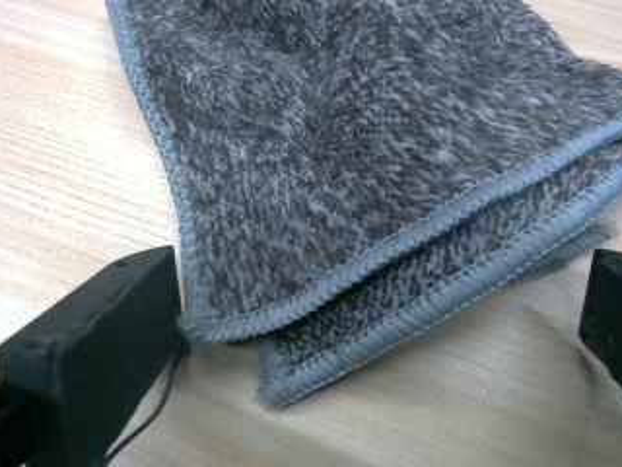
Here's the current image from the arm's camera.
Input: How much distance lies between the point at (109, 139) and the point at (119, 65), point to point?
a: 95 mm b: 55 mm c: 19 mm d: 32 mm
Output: d: 32 mm
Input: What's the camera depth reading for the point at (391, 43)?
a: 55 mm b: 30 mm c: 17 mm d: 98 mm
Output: d: 98 mm
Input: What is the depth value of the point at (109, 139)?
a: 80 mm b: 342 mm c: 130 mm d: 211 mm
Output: c: 130 mm
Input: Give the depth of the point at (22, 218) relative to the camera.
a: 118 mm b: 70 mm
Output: a: 118 mm
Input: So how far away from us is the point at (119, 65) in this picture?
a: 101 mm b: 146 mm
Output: b: 146 mm
